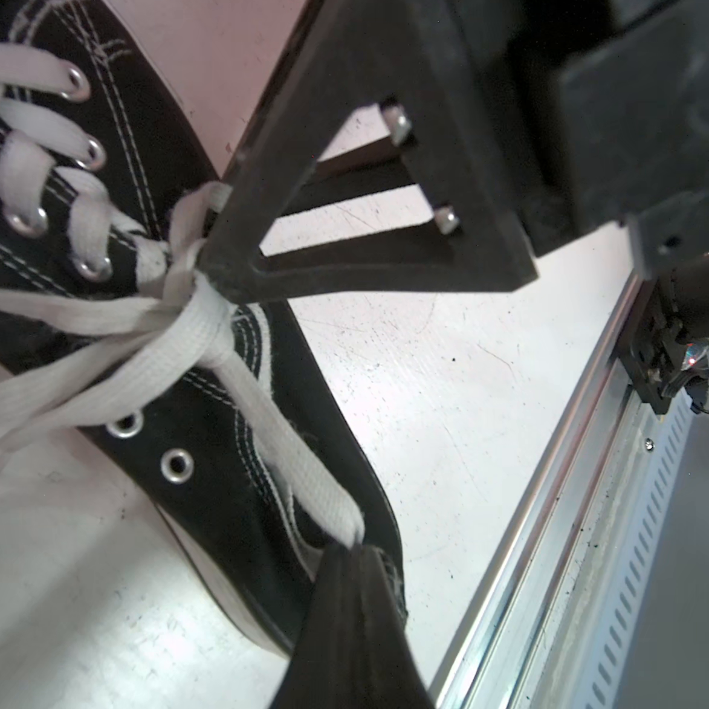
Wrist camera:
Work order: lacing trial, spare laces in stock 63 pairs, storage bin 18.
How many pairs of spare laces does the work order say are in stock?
63 pairs
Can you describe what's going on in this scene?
A black shoe with white laces rests on a glossy white surface, seen from close up. Dark gripper fingers reach in from the top and bottom, at the laces. A metal rail runs along the right side, with a grey area beyond it.
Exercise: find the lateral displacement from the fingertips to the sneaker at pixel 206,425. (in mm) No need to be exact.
40 left
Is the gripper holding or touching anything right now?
Yes, it appears to be gripping a white shoelace.
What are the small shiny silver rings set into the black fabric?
Lace eyelets
